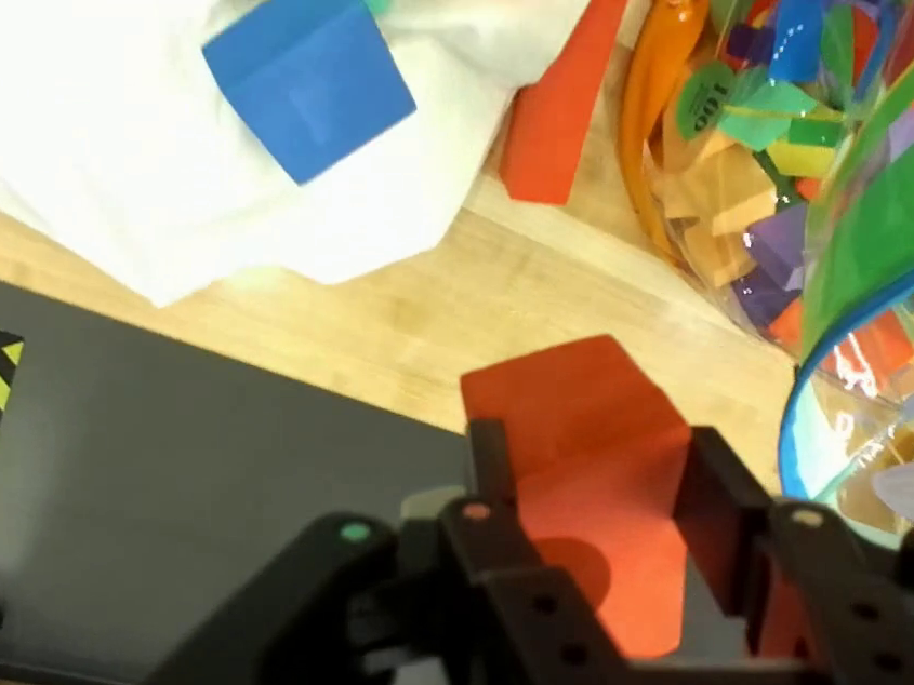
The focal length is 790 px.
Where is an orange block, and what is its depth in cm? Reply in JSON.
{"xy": [595, 425], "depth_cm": 16.2}
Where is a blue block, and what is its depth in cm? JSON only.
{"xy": [302, 66], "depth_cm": 35.8}
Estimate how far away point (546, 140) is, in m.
0.462
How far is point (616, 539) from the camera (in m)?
0.164
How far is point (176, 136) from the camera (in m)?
0.430
